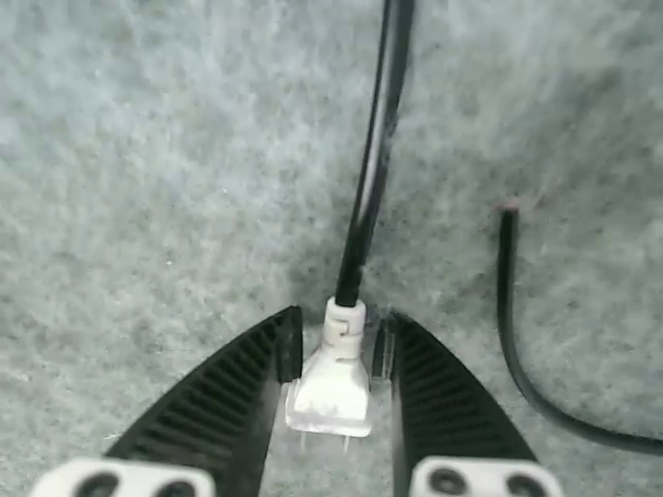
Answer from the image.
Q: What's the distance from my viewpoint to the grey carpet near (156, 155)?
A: Close to 4.1 in.
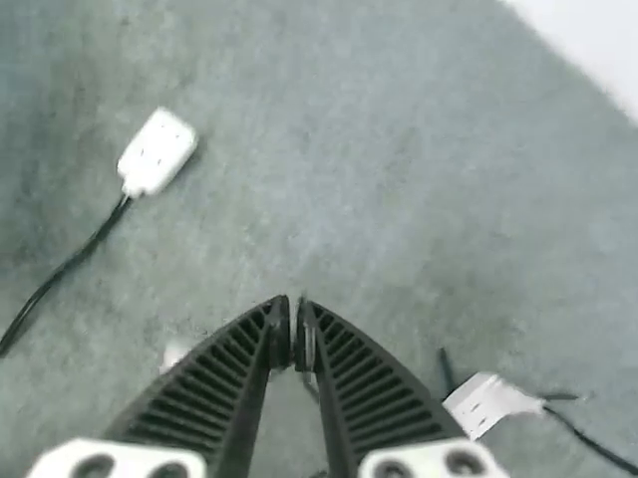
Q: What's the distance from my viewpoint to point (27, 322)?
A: Close to 10.8 in.
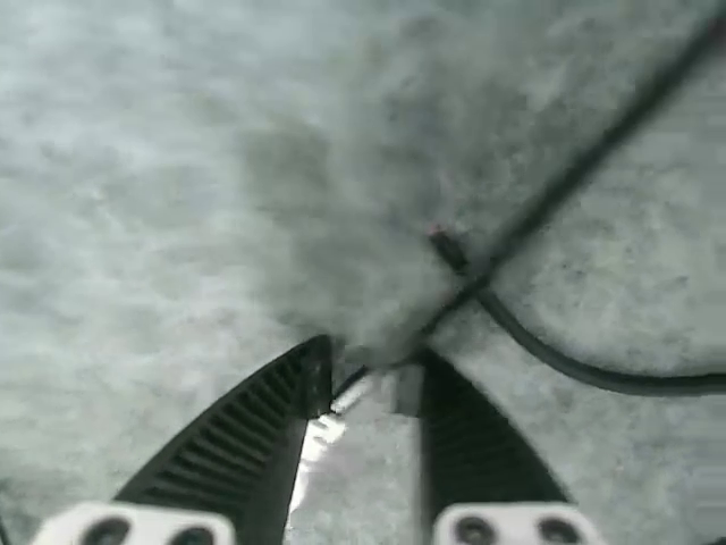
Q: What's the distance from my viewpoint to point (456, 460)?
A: Close to 3.5 in.
